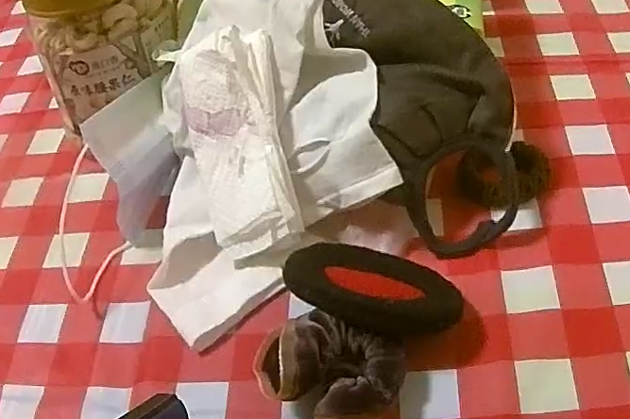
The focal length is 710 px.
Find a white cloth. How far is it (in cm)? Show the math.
Position in the image: (272, 138)
Endpoints: (207, 33), (258, 253)
Size in the image = sqrt((258 - 207)^2 + (253 - 33)^2) = 226 px
Physical size: about 11.9 cm
Depth = focal length * physical size / size in the image = 710 * 11.9 / 226 = 37.4 cm
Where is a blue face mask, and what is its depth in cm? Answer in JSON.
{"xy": [130, 171], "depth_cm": 37.0}
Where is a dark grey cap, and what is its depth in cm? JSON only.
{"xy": [423, 53], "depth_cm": 36.7}
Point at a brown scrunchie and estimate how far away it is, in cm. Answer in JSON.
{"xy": [340, 371], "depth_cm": 30.2}
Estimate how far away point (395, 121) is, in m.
0.347
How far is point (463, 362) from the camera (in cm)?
32.8
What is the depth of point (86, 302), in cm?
36.8
